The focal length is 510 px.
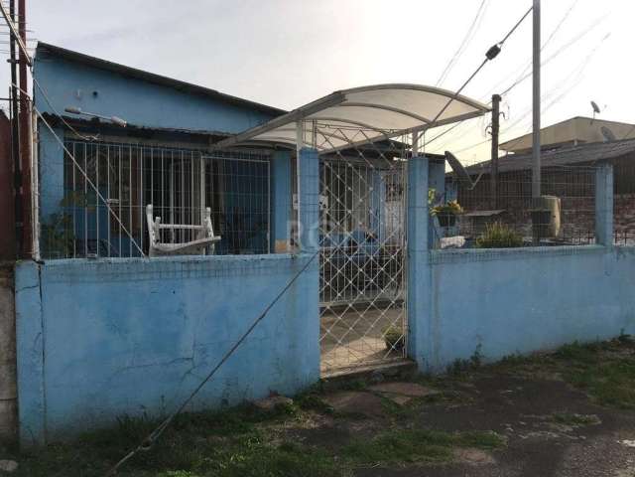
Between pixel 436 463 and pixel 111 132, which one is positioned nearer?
pixel 436 463

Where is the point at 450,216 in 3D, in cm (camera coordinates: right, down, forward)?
(188, -31, 718)

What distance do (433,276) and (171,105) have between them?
17.1ft

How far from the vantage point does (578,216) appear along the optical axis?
7.50 m

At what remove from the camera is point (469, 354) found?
5.77m

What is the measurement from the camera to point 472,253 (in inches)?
227

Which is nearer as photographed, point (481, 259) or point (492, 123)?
point (481, 259)

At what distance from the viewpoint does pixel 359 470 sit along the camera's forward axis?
11.3ft

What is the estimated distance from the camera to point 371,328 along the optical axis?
654cm

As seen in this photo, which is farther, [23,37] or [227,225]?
[227,225]

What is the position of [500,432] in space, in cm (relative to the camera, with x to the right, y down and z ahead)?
(148, 157, 414)

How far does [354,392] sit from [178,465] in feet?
6.47

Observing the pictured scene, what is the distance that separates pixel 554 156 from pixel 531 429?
13030 mm

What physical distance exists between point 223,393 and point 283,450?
91cm

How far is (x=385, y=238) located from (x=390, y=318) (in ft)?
5.17

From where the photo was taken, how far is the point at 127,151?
664cm

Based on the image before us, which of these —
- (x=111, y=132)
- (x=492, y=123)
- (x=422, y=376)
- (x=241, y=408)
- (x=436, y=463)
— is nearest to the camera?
(x=436, y=463)

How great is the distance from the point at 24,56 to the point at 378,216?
12.8ft

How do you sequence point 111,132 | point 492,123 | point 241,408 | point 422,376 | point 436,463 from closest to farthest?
point 436,463 < point 241,408 < point 422,376 < point 111,132 < point 492,123

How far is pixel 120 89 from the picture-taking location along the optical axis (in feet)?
25.8

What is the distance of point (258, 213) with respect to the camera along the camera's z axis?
8047 millimetres

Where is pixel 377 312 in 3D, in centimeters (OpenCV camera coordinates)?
(86, 106, 736)

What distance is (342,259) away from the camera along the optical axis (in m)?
5.68
